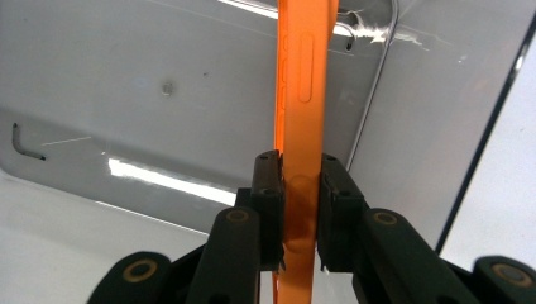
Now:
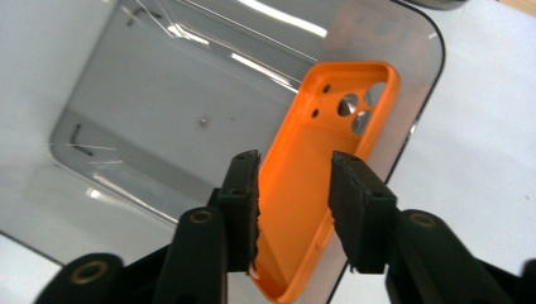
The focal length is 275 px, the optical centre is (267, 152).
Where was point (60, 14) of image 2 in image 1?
out of view
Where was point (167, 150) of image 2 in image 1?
[133, 133]
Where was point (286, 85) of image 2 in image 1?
[268, 7]
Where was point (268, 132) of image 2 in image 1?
[257, 82]
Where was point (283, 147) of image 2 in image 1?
[282, 99]
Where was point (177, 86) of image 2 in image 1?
[121, 45]
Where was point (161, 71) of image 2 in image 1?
[93, 28]
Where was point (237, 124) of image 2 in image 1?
[213, 80]
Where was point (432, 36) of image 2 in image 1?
out of view
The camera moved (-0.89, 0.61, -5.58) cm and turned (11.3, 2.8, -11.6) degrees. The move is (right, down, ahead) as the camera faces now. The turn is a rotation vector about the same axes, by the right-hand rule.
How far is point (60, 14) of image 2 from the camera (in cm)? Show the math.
Match in image 1: out of view, so can't triangulate
Depth by eye ≈ 22.8 cm
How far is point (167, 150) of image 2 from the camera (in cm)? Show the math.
Match in image 1: (133, 133)
Lens distortion: small
With the camera's turn undone = (133, 133) rotated by (-11.3, -2.8, 11.6) degrees = (118, 159)
Shift in x = 118 - 167 = -49 px
Pixels from centre = 118 - 267 = -149 px
Depth = (focal length * move right - pixels from centre * move ahead) / shift = (275 * (-0.89) - (-149) * (-5.58)) / (-49) = (-244.75 - 831.42) / (-49) = -1076.17 / (-49) = 22.0 cm
